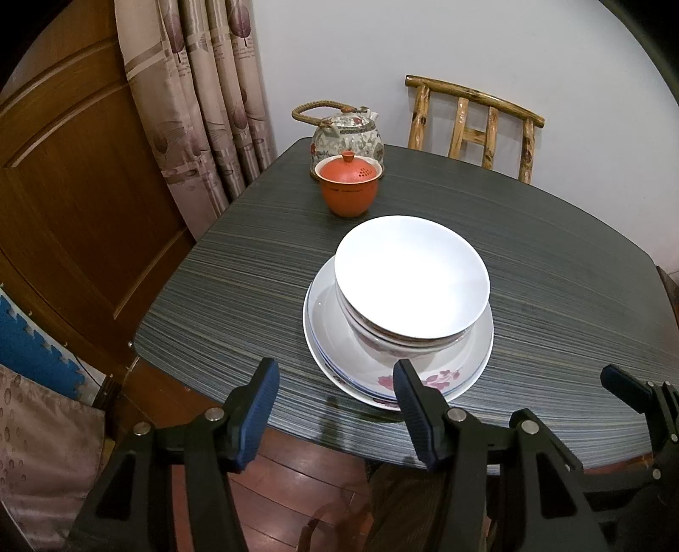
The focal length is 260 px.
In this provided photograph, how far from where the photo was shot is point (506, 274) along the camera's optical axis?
0.300 m

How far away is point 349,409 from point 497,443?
0.545 ft

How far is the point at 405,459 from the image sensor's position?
185mm

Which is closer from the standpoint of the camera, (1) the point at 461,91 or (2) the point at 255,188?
(2) the point at 255,188

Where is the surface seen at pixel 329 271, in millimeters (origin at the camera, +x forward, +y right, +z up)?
(253, -5, 21)

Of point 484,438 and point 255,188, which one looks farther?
point 255,188

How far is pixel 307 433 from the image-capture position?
0.202 m

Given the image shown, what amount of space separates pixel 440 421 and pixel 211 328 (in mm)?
258

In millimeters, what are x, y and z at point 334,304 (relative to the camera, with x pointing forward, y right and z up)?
(238, -1, -11)

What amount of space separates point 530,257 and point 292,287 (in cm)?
35.7

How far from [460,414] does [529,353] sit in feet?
0.798

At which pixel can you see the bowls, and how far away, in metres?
(412,280), 0.174 metres

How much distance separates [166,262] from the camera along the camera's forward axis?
0.831m

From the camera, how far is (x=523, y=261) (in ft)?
1.033

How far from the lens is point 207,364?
0.240 metres

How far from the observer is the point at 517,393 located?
0.208 meters

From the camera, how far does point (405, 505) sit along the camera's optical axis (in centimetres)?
19.3

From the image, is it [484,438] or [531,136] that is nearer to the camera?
[484,438]
